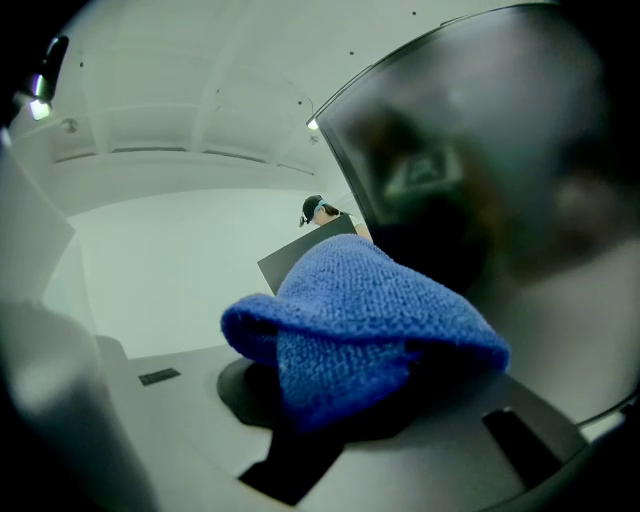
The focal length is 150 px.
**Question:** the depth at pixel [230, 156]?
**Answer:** 226 cm

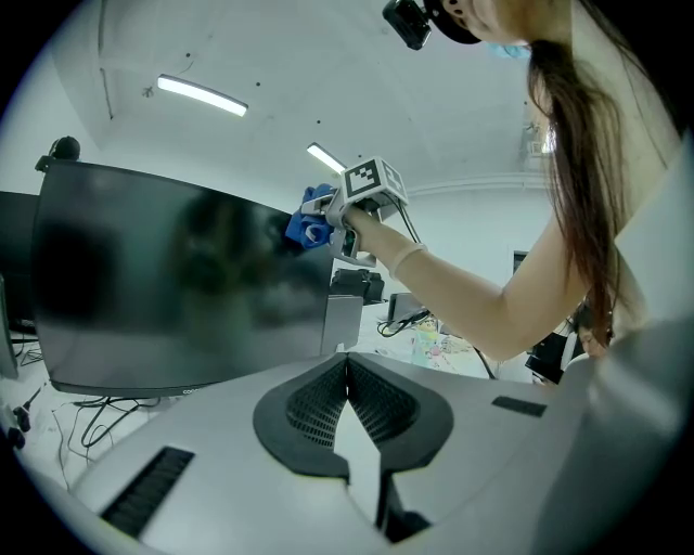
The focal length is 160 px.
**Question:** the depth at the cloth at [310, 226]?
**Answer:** 30 cm

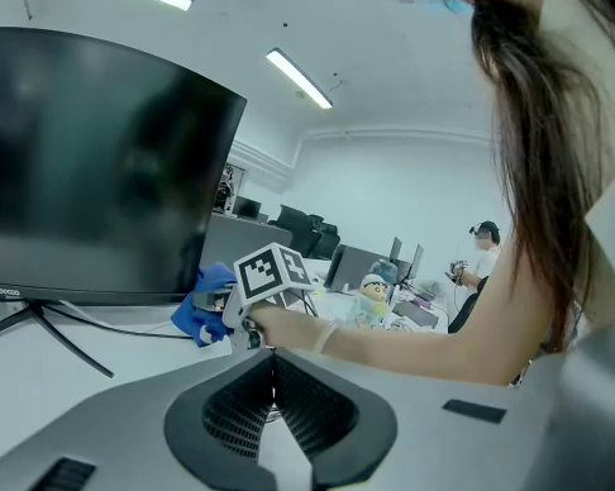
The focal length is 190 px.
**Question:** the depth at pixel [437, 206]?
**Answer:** 249 cm

